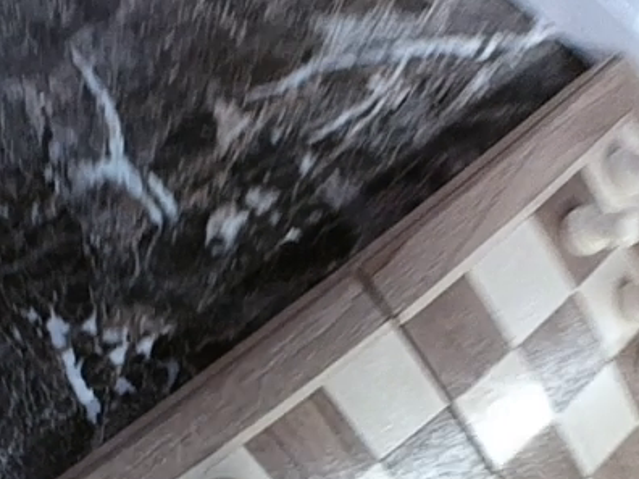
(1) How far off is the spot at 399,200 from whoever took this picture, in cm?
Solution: 19 cm.
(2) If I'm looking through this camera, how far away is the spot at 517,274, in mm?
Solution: 172 mm.
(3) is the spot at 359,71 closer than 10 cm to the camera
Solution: No.
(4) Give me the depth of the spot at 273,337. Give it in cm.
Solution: 16 cm.
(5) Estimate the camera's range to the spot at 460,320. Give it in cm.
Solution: 17 cm.
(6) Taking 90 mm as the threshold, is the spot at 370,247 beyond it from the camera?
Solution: Yes.
